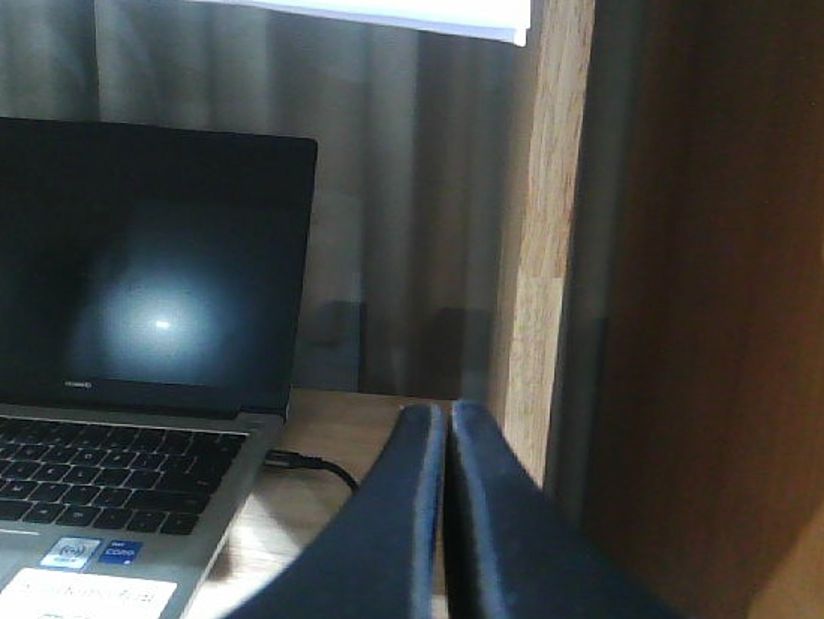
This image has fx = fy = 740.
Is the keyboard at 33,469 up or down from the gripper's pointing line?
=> down
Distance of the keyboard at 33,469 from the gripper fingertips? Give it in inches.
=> 16.7
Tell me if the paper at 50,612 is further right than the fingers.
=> No
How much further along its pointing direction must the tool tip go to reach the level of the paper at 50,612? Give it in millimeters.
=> 167
